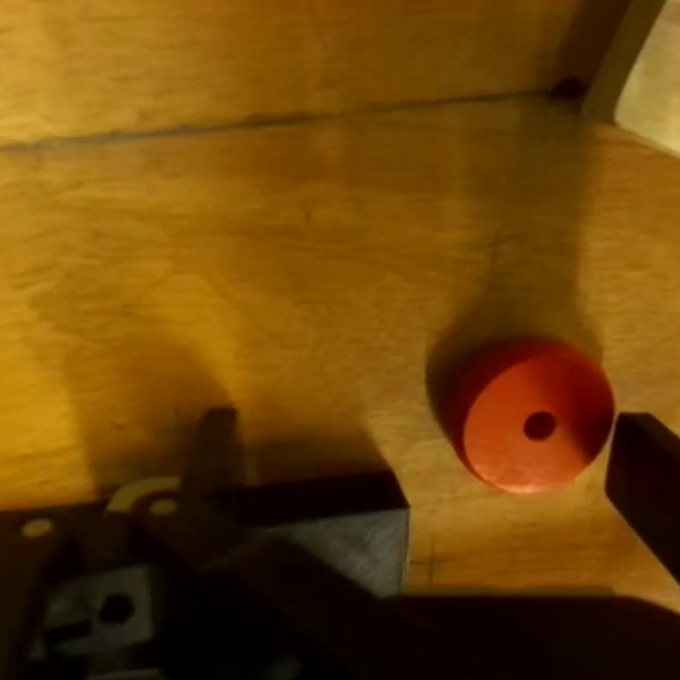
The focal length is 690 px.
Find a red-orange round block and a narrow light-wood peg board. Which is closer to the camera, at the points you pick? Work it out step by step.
Red-orange round block: pixel (527, 409), depth ~ 15.1 cm
Narrow light-wood peg board: pixel (649, 97), depth ~ 12.8 cm
Comparison: 12.8 < 15.1
Closer to the camera: narrow light-wood peg board
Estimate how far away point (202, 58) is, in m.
0.127
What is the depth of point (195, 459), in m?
0.132
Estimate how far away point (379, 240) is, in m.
0.144
